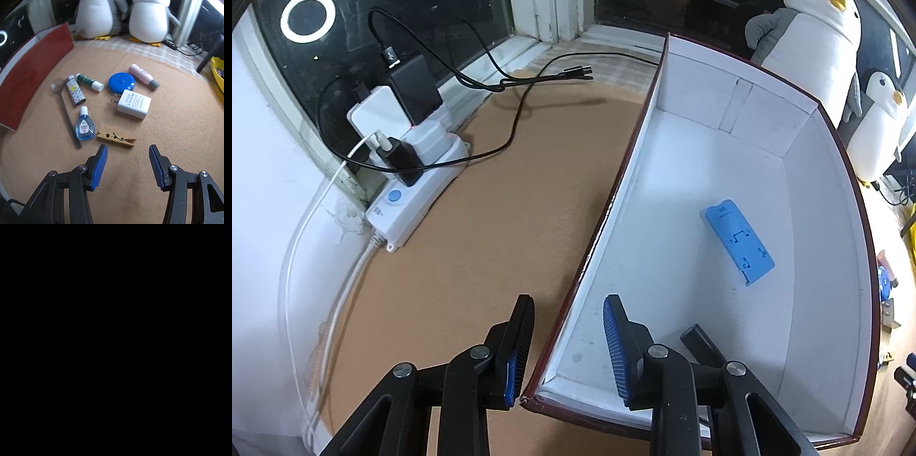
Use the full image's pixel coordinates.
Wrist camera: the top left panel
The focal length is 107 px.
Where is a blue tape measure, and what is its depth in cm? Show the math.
Location: (121, 83)
Opposite edges: (108, 87), (134, 78)
Span in pixels = sqrt((134 - 108)^2 + (87 - 78)^2) = 28 px
Physical span ≈ 5.2 cm
Depth = focal length * physical span / span in pixels = 107 * 5.2 / 28 = 19.9 cm
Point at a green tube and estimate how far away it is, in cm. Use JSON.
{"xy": [89, 82], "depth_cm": 18.9}
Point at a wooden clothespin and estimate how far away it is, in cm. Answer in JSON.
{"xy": [116, 137], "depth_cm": 15.6}
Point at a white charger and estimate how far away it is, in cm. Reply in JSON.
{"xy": [134, 103], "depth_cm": 16.4}
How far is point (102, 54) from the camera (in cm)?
24.5
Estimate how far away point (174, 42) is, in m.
0.292
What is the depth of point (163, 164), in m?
0.081
